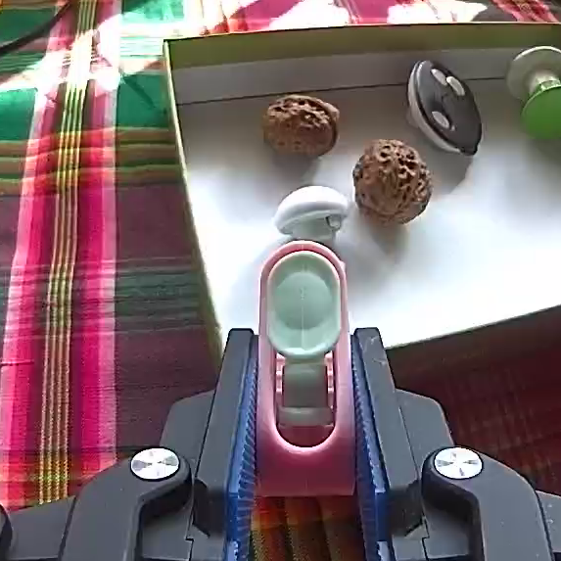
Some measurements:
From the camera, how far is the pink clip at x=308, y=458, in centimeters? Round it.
10 centimeters
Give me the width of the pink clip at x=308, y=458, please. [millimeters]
17 millimeters
